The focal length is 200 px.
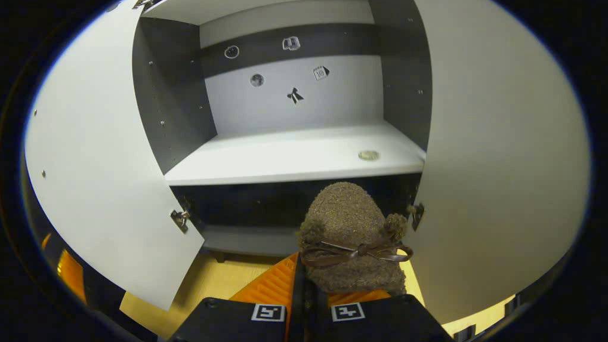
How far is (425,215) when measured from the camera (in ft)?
0.841

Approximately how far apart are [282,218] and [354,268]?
1.170 ft

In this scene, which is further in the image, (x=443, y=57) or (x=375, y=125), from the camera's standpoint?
(x=375, y=125)

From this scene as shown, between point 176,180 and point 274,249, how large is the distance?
0.248 m

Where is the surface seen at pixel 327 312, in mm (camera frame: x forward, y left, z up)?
(64, -10, -73)

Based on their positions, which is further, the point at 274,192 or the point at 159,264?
the point at 274,192

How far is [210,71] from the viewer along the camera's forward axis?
1.426ft

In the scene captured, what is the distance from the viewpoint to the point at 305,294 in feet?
0.273

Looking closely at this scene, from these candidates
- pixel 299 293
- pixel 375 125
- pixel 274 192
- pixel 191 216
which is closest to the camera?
pixel 299 293

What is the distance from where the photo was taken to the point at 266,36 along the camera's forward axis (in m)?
0.384

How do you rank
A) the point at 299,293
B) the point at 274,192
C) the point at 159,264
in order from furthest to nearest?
the point at 274,192 > the point at 159,264 > the point at 299,293

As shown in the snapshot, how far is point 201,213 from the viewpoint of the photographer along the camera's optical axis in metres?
0.422

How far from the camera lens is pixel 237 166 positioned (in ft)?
1.057

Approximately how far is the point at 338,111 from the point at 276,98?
0.568 ft

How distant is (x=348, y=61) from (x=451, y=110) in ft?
1.160

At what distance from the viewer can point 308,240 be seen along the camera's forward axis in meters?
0.128

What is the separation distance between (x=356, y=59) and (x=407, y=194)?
395mm

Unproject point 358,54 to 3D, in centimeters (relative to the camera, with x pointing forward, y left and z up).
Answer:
(39.8, -14.3, 34.7)

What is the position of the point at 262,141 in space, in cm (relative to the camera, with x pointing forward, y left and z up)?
(42.7, 9.5, 7.8)

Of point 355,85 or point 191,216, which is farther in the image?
point 355,85

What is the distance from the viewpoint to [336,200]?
17.5 cm

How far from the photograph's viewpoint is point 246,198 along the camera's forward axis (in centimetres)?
51.6

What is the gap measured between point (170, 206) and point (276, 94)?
0.404 meters
